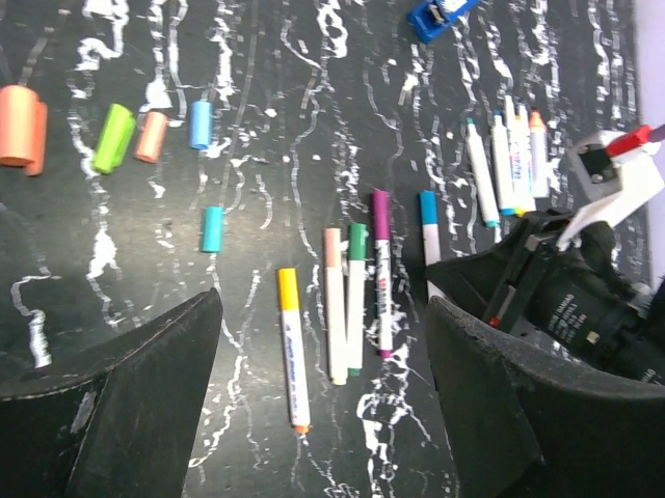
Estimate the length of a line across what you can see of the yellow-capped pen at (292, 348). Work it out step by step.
Actual span ≈ 12.5 cm
Edge pixels: (285, 268), (301, 434)
Span in pixels = √((301 − 285)² + (434 − 268)²) = 167 px
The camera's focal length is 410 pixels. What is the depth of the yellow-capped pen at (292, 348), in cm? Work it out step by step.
Depth = focal length × actual span ÷ span in pixels = 410 × 12.5 ÷ 167 = 30.7 cm
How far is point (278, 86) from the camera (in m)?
0.311
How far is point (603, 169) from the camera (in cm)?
23.6
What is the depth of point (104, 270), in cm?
24.8
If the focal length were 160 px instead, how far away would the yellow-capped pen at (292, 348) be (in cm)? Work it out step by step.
Depth = focal length × actual span ÷ span in pixels = 160 × 12.5 ÷ 167 = 12.0 cm
